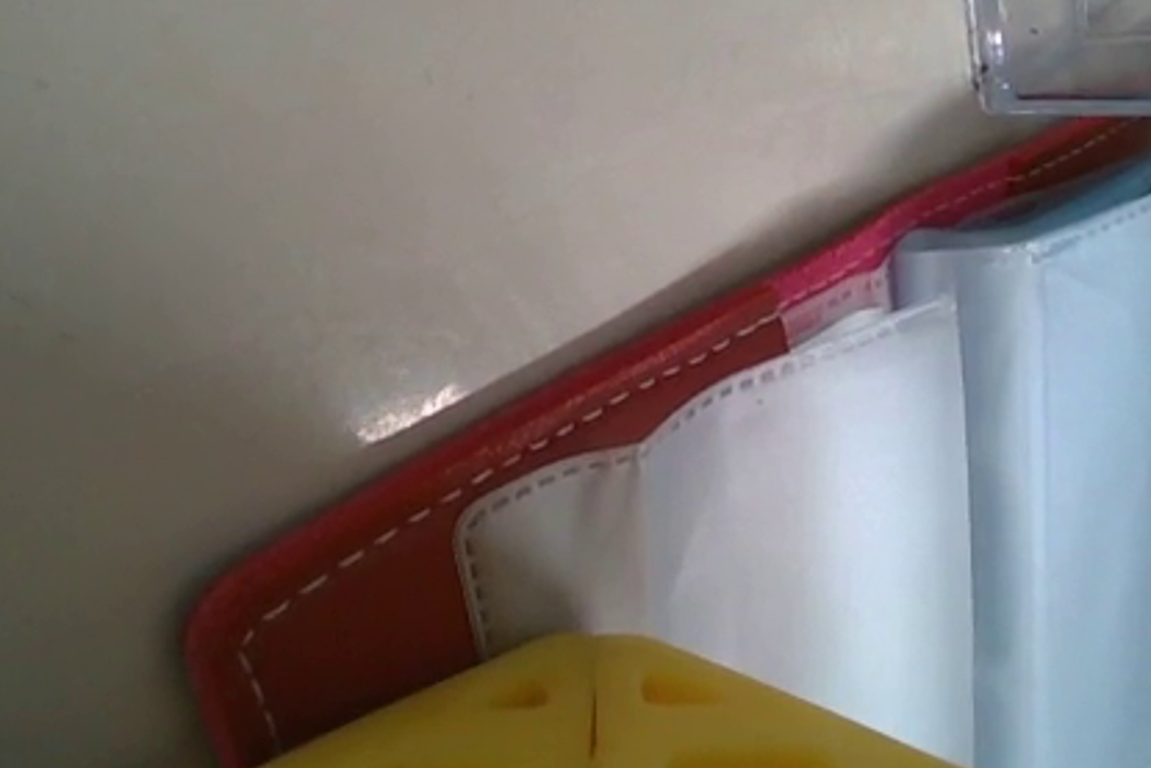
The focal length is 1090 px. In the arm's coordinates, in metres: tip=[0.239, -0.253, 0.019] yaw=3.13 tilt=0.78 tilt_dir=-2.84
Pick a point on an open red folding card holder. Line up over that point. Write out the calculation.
Open red folding card holder: at (384, 553)
Where the gripper would land: (562, 671)
Offset right in the picture ≈ -0.019 m
Offset up in the picture ≈ 0.020 m
Picture right, in the arm's axes = (cos(yaw), sin(yaw)) = (cos(3.13), sin(3.13)) = (-1.000, 0.012)
Picture up, in the arm's axes = (-sin(yaw), cos(yaw)) = (-0.012, -1.000)
Move = offset right × picture right + offset up × picture up = -0.019 × (-1.000, 0.012) + 0.020 × (-0.012, -1.000) = (0.019, -0.020) m
Goal = tip + move = (0.239, -0.253) + (0.019, -0.020) = (0.258, -0.273) m
Distance to move = √(0.019² + (-0.020)²) = 0.028 m
Lined up before moving (within 0.02 m)? 0.028 ≥ 0.02, so no
